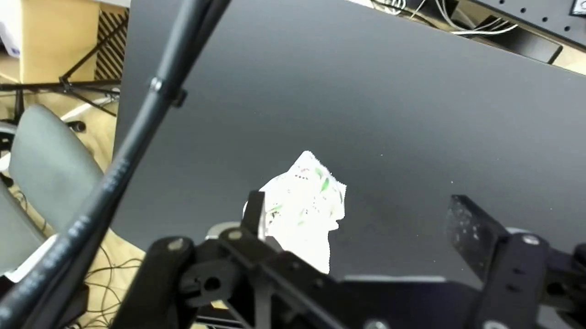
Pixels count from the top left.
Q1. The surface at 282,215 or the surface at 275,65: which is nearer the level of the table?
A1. surface at 275,65

